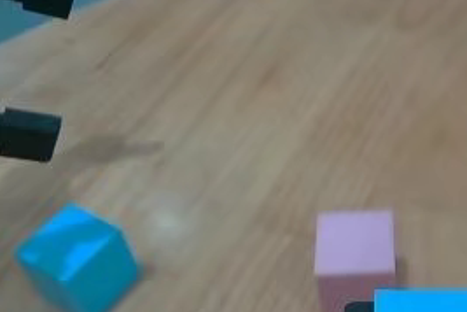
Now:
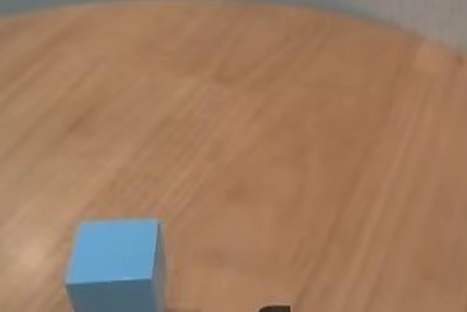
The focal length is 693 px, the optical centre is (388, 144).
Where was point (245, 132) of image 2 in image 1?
[438, 78]
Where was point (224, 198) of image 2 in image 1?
[430, 145]
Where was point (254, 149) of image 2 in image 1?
[450, 95]
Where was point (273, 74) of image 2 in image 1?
[455, 19]
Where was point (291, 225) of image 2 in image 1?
out of view
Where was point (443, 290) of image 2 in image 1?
out of view
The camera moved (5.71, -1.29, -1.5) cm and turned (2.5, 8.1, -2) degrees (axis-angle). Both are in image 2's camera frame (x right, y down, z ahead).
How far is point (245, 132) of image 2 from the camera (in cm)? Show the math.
In image 1: (438, 78)
Lens distortion: small
Without the rotation = (438, 78) rotated by (-2.5, -8.1, 2) degrees = (342, 109)
Shift in x = 342 - 245 = 97 px
Pixels from centre = 342 - 388 = -46 px
Depth = (focal length × move right - pixels from centre × move ahead) / shift = (693 × 5.71 - (-46) × (-1.5)) / 97 = (3957.03 - 69) / 97 = 3888.03 / 97 = 40.1 cm
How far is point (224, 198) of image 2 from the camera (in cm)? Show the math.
In image 1: (430, 145)
Lens distortion: small
Without the rotation = (430, 145) rotated by (-2.5, -8.1, 2) degrees = (331, 175)
Shift in x = 331 - 224 = 107 px
Pixels from centre = 331 - 388 = -57 px
Depth = (focal length × move right - pixels from centre × move ahead) / shift = (693 × 5.71 - (-57) × (-1.5)) / 107 = (3957.03 - 85.5) / 107 = 3871.53 / 107 = 36.2 cm
